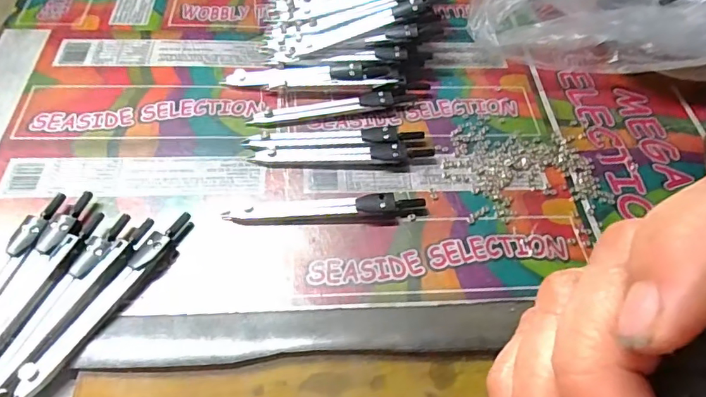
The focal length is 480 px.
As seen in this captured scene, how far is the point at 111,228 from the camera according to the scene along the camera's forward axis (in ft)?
0.868

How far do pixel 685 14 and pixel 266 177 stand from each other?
33.4cm

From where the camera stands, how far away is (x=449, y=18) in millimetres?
402

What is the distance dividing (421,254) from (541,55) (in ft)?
0.668

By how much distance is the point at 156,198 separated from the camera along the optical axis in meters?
0.284

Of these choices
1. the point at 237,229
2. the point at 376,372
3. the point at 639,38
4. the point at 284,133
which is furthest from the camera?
the point at 639,38

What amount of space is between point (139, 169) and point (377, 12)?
193mm

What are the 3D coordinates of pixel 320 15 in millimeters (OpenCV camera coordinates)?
(-24, -133, 353)

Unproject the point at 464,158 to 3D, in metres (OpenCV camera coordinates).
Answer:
(0.073, -0.026, 0.316)

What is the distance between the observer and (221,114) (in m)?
0.328

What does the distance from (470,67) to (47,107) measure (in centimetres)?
29.7

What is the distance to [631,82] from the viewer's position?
368mm

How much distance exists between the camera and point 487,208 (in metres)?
0.293

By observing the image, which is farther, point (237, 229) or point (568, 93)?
point (568, 93)

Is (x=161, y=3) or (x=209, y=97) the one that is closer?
(x=209, y=97)

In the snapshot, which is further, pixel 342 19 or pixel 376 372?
pixel 342 19

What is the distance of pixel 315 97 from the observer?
0.342 meters

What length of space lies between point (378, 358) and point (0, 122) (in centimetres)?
28.1

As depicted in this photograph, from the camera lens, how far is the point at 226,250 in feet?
0.891

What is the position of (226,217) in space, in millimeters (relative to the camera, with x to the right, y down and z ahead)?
(-73, 11, 279)

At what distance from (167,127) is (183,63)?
0.061m

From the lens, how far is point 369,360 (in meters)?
0.237

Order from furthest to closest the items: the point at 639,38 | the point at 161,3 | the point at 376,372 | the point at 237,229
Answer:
the point at 161,3 → the point at 639,38 → the point at 237,229 → the point at 376,372
